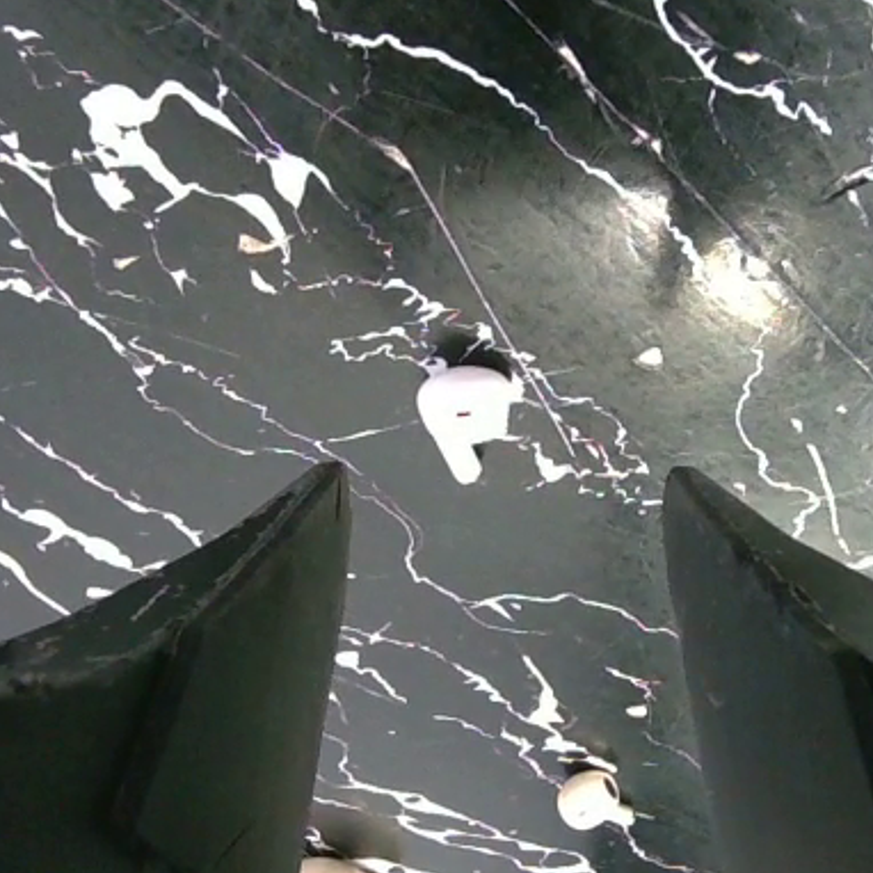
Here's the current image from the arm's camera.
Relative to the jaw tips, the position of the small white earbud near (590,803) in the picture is lower.
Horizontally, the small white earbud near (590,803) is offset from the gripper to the right.
